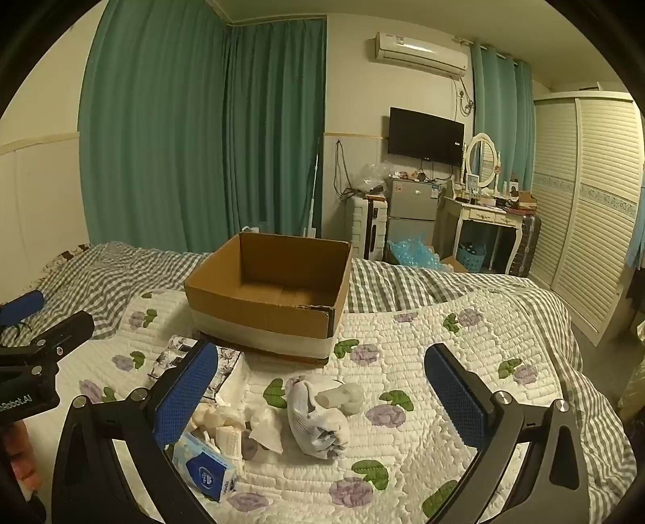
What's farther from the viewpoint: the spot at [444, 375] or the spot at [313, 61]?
spot at [313, 61]
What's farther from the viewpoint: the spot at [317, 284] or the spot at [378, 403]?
spot at [317, 284]
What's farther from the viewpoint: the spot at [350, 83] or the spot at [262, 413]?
spot at [350, 83]
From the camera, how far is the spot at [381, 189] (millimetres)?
1749
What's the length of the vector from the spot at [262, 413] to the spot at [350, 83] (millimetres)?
2305
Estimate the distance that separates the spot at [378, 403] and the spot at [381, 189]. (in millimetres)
1700
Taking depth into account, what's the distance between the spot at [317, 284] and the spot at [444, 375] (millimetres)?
393
